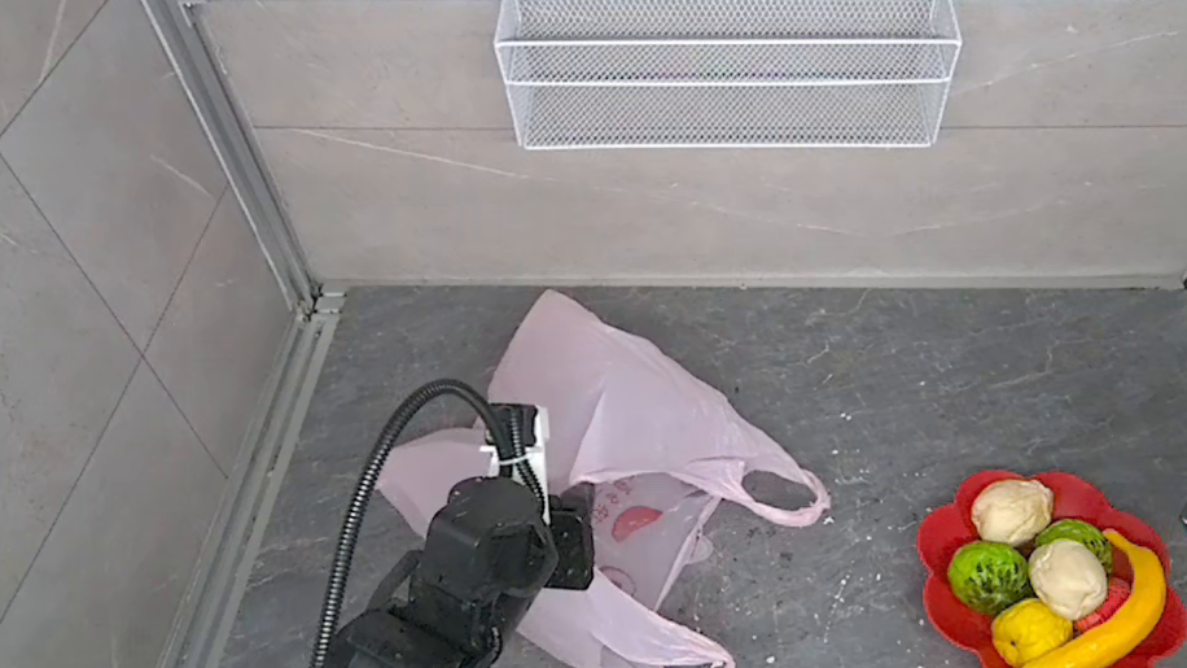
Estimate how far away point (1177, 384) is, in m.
1.137
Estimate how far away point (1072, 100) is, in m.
1.066
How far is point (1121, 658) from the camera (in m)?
0.851
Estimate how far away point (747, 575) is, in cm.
97.1
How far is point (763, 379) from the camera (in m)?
1.138
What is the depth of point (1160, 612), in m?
0.864
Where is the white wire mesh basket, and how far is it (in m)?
(588, 75), 0.955 m
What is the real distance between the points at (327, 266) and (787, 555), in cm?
71.4
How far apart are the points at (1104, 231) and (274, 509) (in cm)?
104.8
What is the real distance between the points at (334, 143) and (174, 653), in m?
0.581
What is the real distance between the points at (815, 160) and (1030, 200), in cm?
27.5
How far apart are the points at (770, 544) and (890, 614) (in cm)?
14.0
